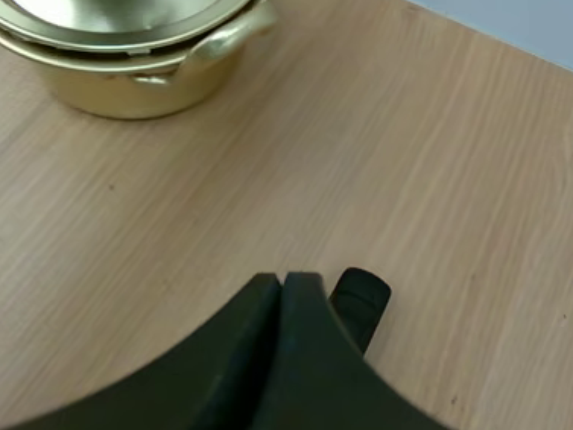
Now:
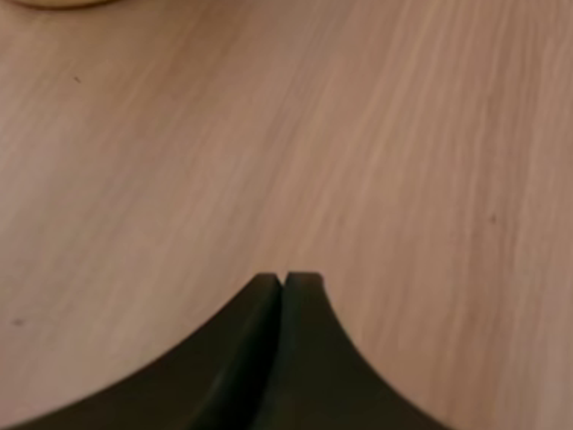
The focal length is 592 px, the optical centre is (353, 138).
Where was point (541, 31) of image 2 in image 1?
[532, 215]
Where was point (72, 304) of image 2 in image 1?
hidden
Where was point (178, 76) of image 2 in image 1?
[202, 202]
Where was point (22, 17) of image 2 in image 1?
[71, 111]
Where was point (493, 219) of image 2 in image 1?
[454, 400]
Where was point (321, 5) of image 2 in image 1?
[341, 151]
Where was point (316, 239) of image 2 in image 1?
hidden
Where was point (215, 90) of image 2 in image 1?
[232, 222]
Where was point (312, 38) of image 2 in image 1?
[327, 185]
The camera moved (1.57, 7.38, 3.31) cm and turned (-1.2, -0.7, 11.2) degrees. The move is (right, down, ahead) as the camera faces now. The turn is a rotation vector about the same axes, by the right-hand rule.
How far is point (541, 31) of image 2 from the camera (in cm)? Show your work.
Match in image 1: (532, 215)
Lens distortion: small
With the camera's turn undone = (532, 215) rotated by (1.2, 0.7, -11.2) degrees = (550, 166)
Parallax in y = 166 - 31 = 135 px
Pixels from centre = 166 - 138 = 28 px
Depth = (focal length * move down - pixels from centre * move ahead) / parallax = (592 * 7.38 - 28 * 3.31) / 135 = (4368.96 - 92.68) / 135 = 4276.28 / 135 = 31.7 cm
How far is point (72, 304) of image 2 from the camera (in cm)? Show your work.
Match in image 1: hidden, so can't triangulate
Depth by eye ≈ 22.8 cm
